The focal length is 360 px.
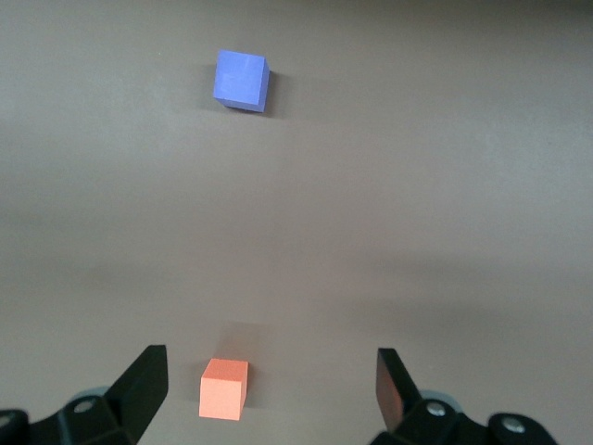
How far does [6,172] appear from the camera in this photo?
0.54 metres

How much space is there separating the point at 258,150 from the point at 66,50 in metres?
0.31

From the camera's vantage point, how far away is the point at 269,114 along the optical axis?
519 millimetres

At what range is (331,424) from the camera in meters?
0.59

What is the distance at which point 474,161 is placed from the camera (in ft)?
1.72

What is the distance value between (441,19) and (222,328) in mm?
558

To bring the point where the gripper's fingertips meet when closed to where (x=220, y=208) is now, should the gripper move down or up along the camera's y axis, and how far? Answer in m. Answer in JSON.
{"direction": "up", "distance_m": 0.084}

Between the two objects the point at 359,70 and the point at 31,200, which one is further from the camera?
the point at 31,200

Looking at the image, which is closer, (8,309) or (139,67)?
(139,67)

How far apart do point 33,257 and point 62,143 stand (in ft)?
0.61

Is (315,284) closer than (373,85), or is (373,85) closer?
(373,85)

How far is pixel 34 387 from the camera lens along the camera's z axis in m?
0.59

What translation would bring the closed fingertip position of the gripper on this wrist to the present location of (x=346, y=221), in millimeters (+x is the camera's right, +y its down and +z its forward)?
(83, -64, 376)

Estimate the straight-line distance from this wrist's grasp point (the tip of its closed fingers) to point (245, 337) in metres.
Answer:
0.43

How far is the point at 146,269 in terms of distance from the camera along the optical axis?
55.7 centimetres

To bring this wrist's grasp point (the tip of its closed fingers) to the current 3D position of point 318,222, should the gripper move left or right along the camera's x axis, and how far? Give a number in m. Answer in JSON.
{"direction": "right", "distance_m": 0.040}

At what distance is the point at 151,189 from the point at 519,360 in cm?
63.5

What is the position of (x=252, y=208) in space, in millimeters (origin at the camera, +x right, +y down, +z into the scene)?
(-70, -24, 540)

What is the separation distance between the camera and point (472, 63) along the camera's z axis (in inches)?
19.81

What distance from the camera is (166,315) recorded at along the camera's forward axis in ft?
1.86

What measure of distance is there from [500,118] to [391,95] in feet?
0.53

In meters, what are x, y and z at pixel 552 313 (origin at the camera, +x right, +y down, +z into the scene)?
(0.397, 0.141, 0.556)

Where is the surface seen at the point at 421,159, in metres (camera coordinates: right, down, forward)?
(0.179, -0.094, 0.524)

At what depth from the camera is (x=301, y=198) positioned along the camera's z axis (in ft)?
1.76

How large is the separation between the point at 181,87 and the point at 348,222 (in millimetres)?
314
